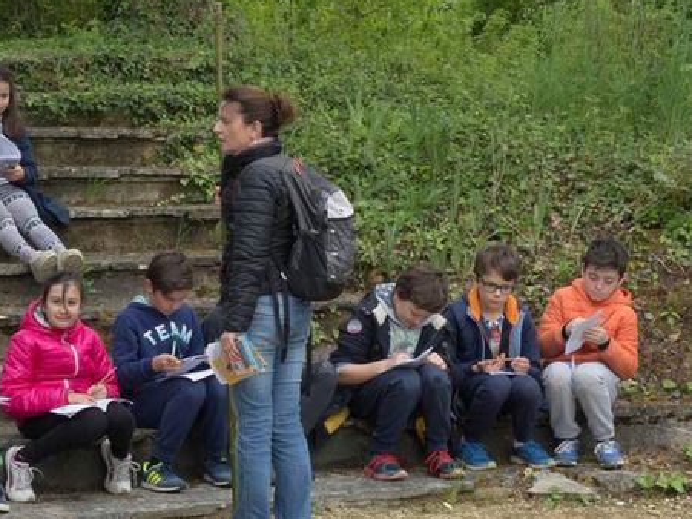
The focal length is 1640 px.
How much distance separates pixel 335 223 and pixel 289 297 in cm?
34

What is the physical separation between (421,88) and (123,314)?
4.68 meters

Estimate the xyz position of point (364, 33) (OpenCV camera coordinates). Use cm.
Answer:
(15, -182, 1329)

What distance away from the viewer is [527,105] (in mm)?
11402

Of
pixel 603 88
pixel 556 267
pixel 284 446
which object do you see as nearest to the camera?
pixel 284 446

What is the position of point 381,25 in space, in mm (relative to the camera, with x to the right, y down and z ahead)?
(288, -1915, 13500)

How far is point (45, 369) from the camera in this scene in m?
6.85

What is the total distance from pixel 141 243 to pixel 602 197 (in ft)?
9.34

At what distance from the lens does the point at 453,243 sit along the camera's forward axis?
9.52 meters

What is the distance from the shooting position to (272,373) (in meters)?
6.41

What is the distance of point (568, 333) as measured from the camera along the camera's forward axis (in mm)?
8337

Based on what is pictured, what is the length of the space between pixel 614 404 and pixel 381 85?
12.5ft

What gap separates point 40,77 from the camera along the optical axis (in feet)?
36.4

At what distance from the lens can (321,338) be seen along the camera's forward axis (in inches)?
346

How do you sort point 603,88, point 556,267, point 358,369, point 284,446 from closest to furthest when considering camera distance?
point 284,446, point 358,369, point 556,267, point 603,88

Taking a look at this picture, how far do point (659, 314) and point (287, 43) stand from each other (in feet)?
13.8

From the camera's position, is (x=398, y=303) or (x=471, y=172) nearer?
(x=398, y=303)

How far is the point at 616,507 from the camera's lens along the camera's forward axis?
7.65 m

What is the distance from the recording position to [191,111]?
11036 mm

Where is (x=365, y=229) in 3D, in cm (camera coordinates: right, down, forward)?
(11, -17, 958)

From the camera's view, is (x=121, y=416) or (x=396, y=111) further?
(x=396, y=111)

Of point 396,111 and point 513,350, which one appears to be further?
point 396,111

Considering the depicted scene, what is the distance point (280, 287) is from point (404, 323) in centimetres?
168
